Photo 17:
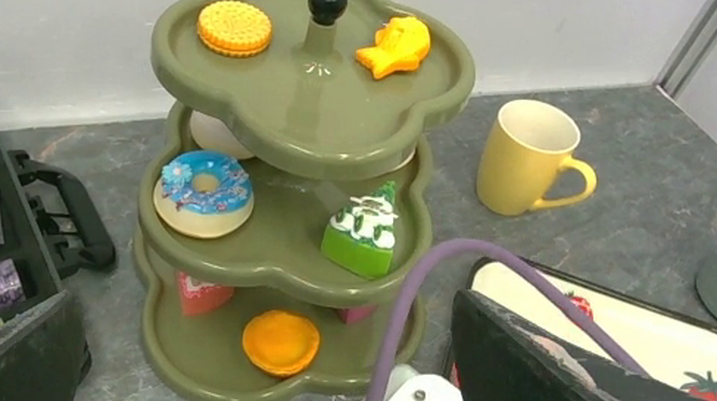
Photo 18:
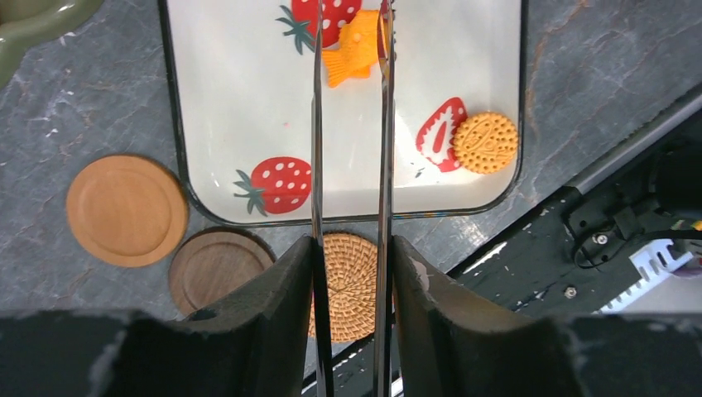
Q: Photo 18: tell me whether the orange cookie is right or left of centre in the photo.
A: right
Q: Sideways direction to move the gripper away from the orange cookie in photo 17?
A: right
